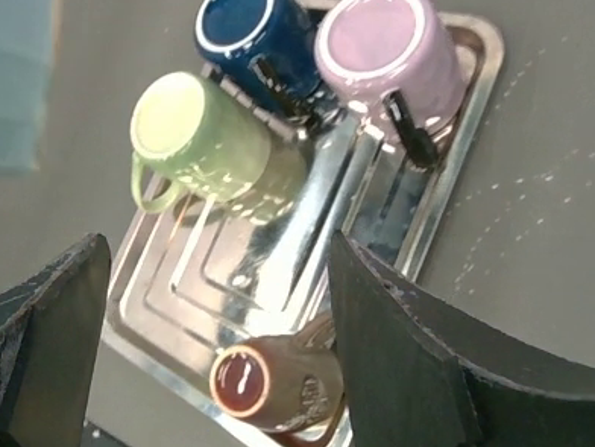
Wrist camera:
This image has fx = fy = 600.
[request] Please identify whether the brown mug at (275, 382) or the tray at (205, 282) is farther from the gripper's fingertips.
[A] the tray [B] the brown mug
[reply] A
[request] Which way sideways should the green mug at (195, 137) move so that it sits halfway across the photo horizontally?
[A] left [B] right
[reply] B
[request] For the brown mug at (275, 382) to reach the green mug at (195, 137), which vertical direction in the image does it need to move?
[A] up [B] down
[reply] A
